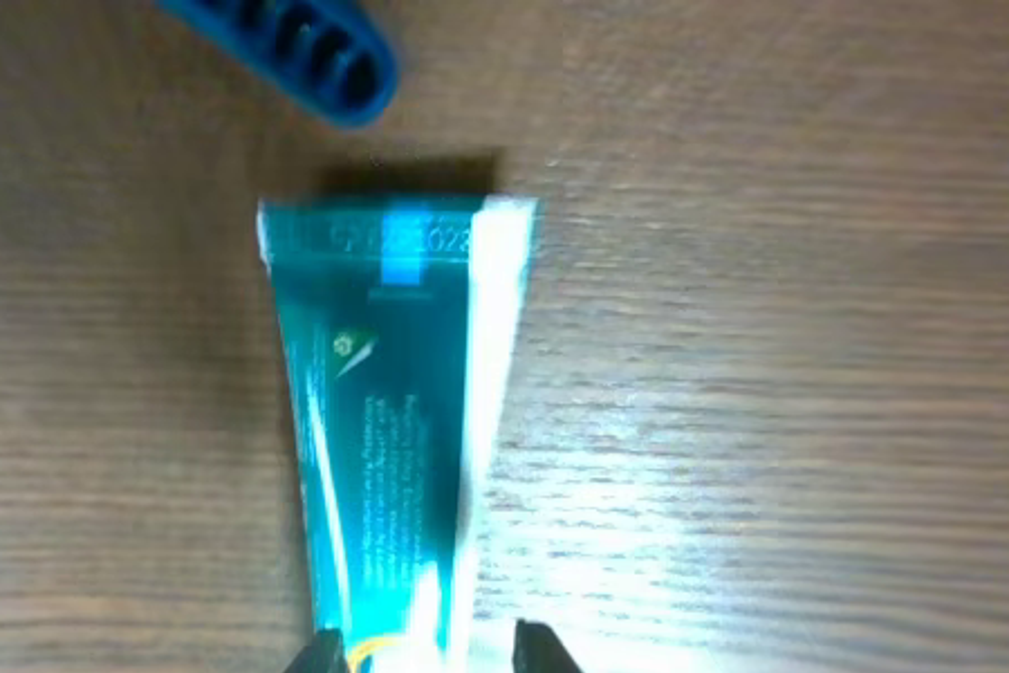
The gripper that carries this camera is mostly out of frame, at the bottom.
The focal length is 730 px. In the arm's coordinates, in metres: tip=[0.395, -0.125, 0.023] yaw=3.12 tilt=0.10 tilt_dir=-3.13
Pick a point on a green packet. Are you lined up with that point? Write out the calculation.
Green packet: pixel (397, 270)
Going straight down, the gripper lands at: (400, 582)
Error right in the image ≈ 0.000 m
Error up in the image ≈ 0.048 m
Image right, in the arm's axes = (cos(yaw), sin(yaw)) = (cos(3.12), sin(3.12)) = (-1.000, 0.022)
Image up, in the arm's axes = (-sin(yaw), cos(yaw)) = (-0.022, -1.000)
Move = error right * image right + error up * image up = 0.000 * (-1.000, 0.022) + 0.048 * (-0.022, -1.000) = (-0.001, -0.048) m
Target = tip + move = (0.395, -0.125) + (-0.001, -0.048) = (0.394, -0.173) m
Distance to move = sqrt((-0.001)^2 + (-0.048)^2) = 0.048 m
Lined up (within 0.02 m)? 0.048 >= 0.02, so no
